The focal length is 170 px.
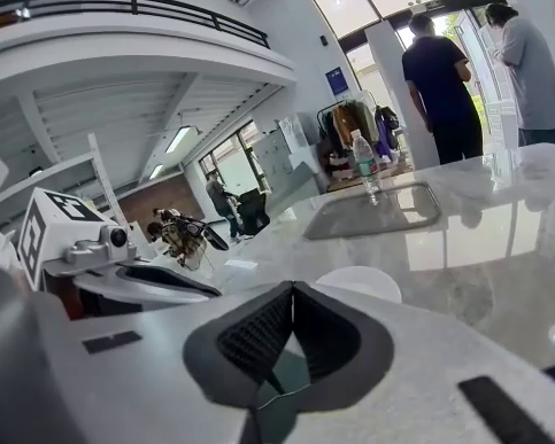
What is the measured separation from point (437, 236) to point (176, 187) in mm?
6485

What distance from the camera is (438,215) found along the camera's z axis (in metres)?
0.29

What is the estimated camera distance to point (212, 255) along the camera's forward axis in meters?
3.71

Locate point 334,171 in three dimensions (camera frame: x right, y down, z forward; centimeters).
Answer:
(104.8, -91.1, 294.3)

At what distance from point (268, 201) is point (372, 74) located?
3417 mm

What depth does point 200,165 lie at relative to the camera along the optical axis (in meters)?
5.25

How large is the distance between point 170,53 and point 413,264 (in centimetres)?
231.1

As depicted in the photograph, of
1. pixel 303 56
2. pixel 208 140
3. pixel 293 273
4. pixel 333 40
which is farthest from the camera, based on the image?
pixel 208 140

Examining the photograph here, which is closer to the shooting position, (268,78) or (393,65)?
(393,65)

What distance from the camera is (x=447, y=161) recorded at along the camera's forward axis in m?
0.93

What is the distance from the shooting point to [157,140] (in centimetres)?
302.1

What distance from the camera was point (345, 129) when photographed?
233.2 cm

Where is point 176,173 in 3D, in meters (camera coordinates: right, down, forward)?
(-3.520, -1.563, 5.413)

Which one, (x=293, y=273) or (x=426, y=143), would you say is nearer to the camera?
(x=293, y=273)

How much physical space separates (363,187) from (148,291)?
719 millimetres

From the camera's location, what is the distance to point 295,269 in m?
0.40

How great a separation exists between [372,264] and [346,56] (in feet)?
12.34

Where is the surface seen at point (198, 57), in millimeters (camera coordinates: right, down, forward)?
(-930, -1752, 1314)

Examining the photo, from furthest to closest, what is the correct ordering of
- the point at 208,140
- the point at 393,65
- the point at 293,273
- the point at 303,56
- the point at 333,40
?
the point at 208,140 → the point at 303,56 → the point at 333,40 → the point at 393,65 → the point at 293,273

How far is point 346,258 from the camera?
34.7 cm

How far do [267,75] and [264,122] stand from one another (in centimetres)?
135.4

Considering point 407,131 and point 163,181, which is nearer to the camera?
point 407,131

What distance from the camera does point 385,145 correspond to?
225.3 centimetres
